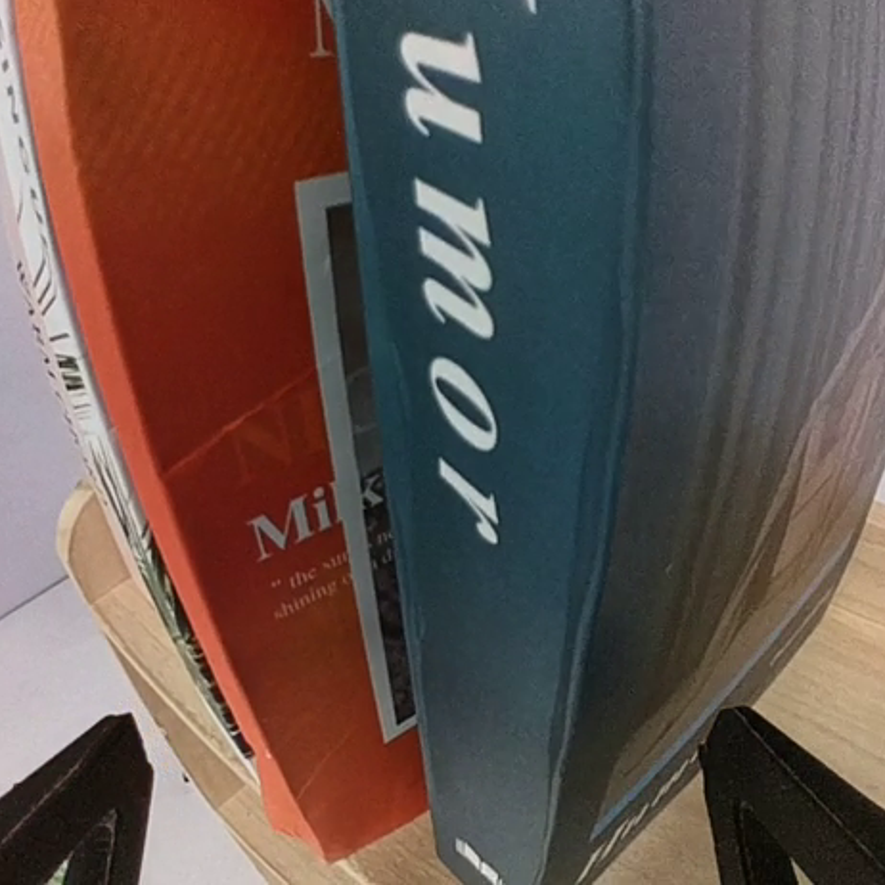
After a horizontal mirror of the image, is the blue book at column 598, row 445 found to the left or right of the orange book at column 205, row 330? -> left
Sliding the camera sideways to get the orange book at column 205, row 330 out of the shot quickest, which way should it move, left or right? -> right
